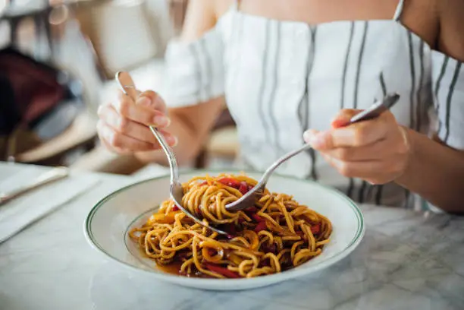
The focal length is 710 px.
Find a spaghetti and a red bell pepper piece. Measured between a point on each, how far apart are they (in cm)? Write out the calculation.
Spaghetti: pixel (246, 230), depth ≈ 68.6 cm
Red bell pepper piece: pixel (221, 270), depth ≈ 64.1 cm
Difference across the image ≈ 3.9 cm
Depth difference = 68.6 - 64.1 = 4.5 cm
Straight-line distance = √(difference across the image² + depth difference²) = √(3.9² + 4.5²) = 6.0 cm
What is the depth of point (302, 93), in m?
0.884
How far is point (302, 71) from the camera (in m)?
0.883
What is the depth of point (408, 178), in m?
0.780
